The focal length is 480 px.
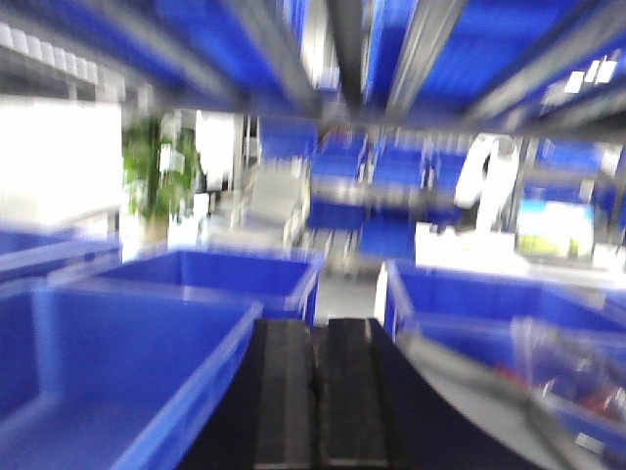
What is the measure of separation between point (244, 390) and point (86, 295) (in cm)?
61.7

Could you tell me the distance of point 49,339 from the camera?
650 millimetres

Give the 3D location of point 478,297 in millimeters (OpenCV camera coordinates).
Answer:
(336, 154, 969)

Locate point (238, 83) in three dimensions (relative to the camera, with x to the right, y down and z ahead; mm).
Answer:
(-131, -246, 875)

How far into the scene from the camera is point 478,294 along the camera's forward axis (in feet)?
3.18

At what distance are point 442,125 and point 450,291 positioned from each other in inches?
12.98

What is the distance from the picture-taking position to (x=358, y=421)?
0.08 m

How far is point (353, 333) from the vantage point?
108mm

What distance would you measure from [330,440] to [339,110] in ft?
2.88

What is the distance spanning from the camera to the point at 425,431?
0.08 m

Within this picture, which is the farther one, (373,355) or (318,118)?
(318,118)

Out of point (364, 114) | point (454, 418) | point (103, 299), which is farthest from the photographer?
point (364, 114)

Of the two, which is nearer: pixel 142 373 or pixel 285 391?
pixel 285 391

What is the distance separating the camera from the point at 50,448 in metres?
0.57

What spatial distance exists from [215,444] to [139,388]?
646mm

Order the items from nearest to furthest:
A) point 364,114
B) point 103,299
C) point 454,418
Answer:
point 454,418 → point 103,299 → point 364,114

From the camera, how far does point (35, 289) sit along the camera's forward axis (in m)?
0.64

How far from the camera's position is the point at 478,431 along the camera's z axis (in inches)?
3.08

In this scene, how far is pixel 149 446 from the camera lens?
34.5 cm

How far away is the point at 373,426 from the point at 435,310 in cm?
93.5

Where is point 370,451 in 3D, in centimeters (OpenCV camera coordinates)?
(0.9, 3.6, 7.5)

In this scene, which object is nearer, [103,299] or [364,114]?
[103,299]

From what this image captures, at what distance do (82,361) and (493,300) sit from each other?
74.1 centimetres
